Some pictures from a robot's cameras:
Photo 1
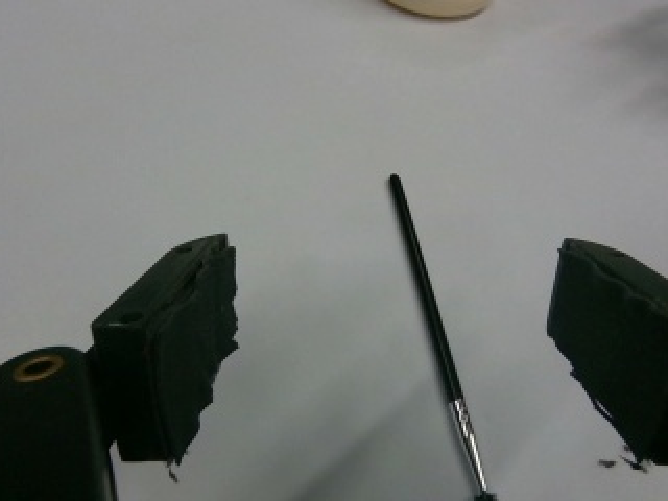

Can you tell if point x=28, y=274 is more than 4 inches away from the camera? yes
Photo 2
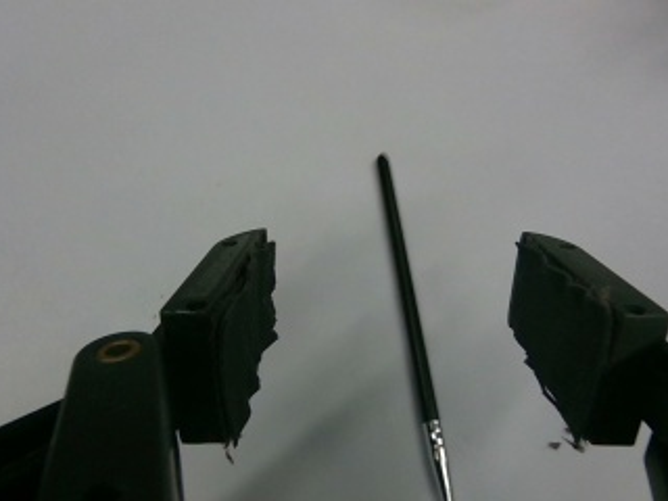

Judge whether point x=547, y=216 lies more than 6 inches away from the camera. yes
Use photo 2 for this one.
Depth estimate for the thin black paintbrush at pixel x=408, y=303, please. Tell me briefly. About 6.8 inches.
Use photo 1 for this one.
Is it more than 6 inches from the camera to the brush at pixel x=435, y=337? yes
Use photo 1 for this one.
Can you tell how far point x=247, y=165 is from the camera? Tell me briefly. Point x=247, y=165 sits about 9.1 inches away.
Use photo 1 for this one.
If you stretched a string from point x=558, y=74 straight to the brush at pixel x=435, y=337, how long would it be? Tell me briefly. Straight line: 8.8 inches.
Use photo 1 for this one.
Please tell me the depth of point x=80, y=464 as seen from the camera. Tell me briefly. Its depth is about 2.0 inches.
